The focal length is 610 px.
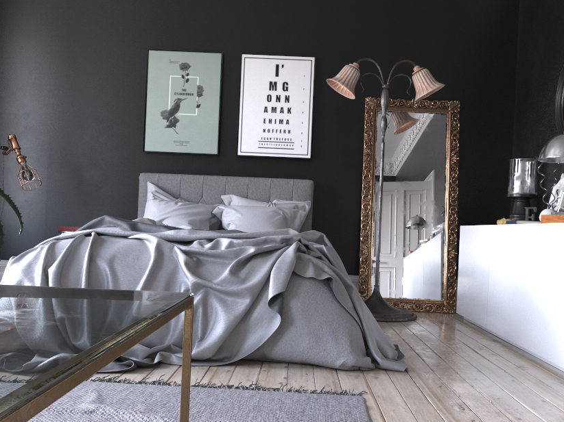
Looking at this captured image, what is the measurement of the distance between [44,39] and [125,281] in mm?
3992

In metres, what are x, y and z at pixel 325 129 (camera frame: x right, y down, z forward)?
(0.46, -0.85, 6.40)

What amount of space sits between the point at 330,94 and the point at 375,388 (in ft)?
13.2

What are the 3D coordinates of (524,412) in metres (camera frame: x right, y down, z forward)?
(1.08, 0.90, 2.67)

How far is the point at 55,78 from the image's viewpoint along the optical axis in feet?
21.3

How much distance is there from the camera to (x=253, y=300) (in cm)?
348

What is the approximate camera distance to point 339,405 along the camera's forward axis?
2.64m

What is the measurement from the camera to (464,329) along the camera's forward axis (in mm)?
5024

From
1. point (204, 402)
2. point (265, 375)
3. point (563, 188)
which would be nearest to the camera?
point (204, 402)

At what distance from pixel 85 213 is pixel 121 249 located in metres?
2.89

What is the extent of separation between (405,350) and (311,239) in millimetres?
973

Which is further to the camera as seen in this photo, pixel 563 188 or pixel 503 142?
pixel 503 142

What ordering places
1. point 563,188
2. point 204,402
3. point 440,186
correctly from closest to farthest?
point 204,402
point 563,188
point 440,186

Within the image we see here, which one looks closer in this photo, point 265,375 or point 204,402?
point 204,402

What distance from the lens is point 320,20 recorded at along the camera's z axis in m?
6.44

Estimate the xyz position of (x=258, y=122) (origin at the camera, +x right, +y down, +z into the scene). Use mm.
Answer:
(-245, -922, 6370)

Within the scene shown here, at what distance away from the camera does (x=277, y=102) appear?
20.9 feet

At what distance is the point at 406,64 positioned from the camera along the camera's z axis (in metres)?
6.40

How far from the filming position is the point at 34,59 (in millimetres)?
6507

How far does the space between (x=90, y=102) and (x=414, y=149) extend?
3.43m

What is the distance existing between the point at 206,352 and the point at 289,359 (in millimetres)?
469

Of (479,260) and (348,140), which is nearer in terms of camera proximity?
(479,260)

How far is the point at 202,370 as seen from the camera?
10.6ft
